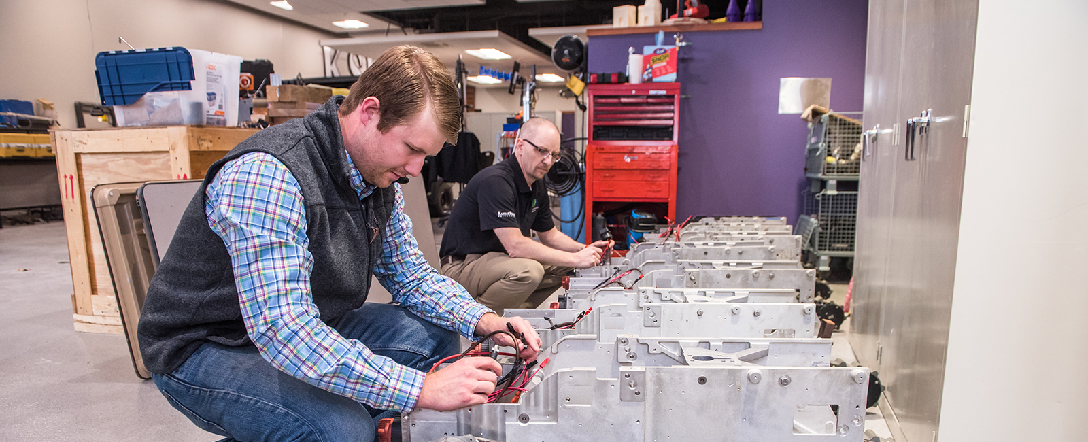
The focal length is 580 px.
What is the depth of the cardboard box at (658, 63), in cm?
423.0
